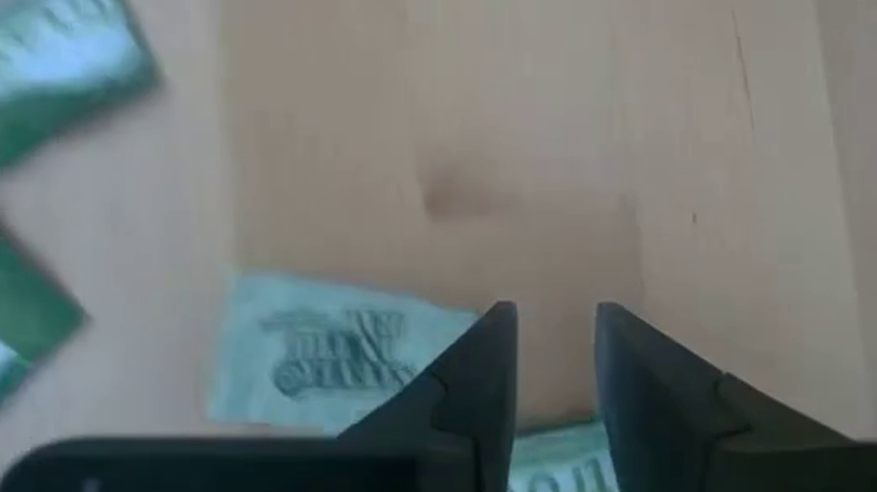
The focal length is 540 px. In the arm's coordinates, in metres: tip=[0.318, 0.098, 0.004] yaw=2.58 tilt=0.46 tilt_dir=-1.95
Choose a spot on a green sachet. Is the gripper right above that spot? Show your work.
Green sachet: pixel (64, 54)
Spot straight below the gripper: (561, 330)
Gap right in the picture ≈ -0.117 m
Gap up in the picture ≈ 0.064 m
Picture right, in the arm's axes = (cos(yaw), sin(yaw)) = (cos(2.58), sin(2.58)) = (-0.846, 0.533)
Picture up, in the arm's axes = (-sin(yaw), cos(yaw)) = (-0.533, -0.846)
Move = gap right × picture right + gap up × picture up = -0.117 × (-0.846, 0.533) + 0.064 × (-0.533, -0.846) = (0.065, -0.117) m
Goal = tip + move = (0.318, 0.098) + (0.065, -0.117) = (0.383, -0.019) m
Length of the move = √(0.065² + (-0.117)²) = 0.134 m
Lined up (within 0.02 m)? 0.134 ≥ 0.02, so no
